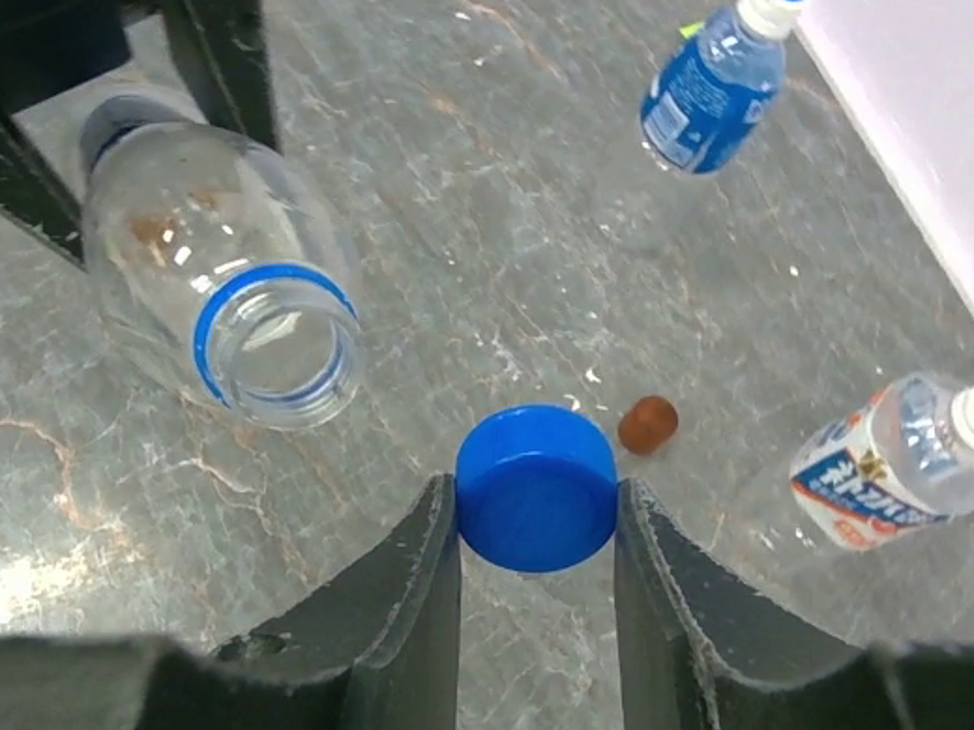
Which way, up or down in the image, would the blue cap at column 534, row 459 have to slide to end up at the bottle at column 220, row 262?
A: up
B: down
A
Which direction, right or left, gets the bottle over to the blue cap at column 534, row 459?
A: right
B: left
A
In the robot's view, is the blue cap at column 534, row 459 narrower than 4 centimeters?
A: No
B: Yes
B
